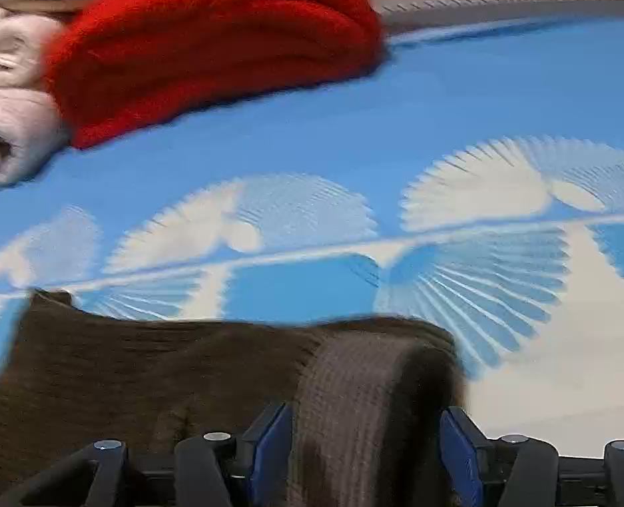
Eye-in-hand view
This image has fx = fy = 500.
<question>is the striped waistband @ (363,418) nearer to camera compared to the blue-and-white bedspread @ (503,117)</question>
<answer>Yes.</answer>
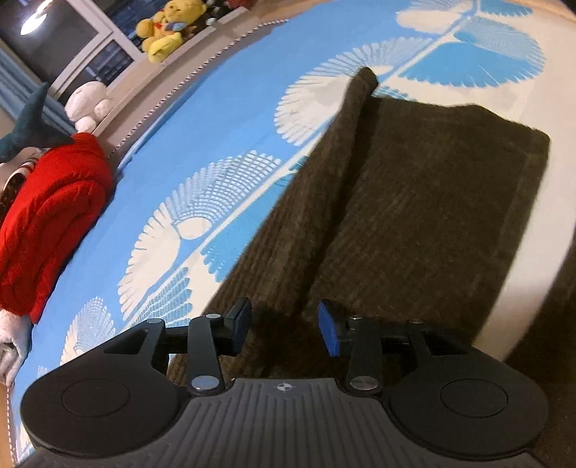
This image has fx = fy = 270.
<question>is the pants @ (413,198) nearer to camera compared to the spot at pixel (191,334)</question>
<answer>No.</answer>
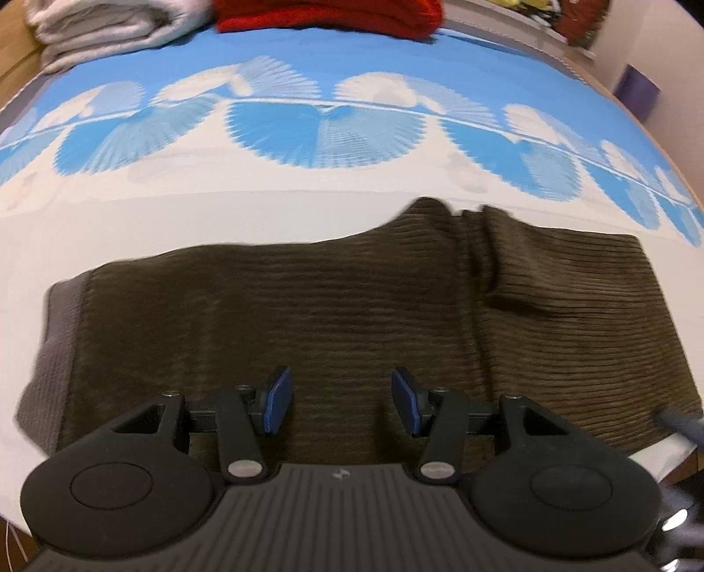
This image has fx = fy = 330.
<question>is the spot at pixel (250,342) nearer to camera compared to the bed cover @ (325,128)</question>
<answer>Yes.</answer>
